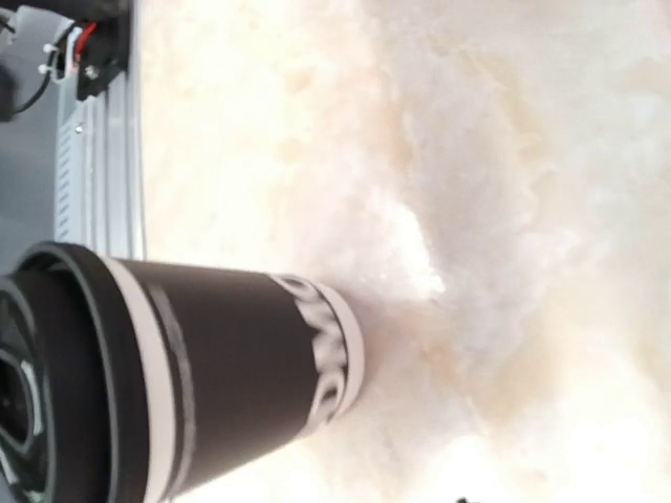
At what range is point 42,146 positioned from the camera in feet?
1.536

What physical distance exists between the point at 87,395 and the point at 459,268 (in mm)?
133

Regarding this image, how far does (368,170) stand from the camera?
22.5 cm

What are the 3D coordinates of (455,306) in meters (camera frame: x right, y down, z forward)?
(0.045, 0.020, 0.191)

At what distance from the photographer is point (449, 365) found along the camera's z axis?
0.189 metres

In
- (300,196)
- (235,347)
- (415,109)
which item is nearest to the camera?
(235,347)

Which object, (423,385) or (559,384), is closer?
(559,384)

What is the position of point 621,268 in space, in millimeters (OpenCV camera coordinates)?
(92, 5, 156)

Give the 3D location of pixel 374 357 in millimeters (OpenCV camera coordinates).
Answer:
(18, 42, 209)

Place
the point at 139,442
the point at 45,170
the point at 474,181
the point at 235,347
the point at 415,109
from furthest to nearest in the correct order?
the point at 45,170
the point at 415,109
the point at 474,181
the point at 235,347
the point at 139,442

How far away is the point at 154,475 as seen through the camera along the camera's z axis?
0.373 feet

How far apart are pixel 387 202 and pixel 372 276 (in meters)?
0.030

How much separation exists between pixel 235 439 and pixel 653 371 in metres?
0.124

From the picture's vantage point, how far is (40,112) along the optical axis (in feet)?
1.606

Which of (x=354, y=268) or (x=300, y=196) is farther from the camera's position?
(x=300, y=196)

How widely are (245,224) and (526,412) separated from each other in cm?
16.2

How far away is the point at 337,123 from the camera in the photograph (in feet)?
0.787

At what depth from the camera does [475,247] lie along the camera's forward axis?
0.621ft

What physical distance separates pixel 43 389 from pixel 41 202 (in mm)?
403

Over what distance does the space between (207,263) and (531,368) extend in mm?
178

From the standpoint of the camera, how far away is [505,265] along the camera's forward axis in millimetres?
181

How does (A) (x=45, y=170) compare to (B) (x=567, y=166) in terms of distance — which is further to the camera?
(A) (x=45, y=170)

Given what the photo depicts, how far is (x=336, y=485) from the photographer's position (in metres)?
0.212
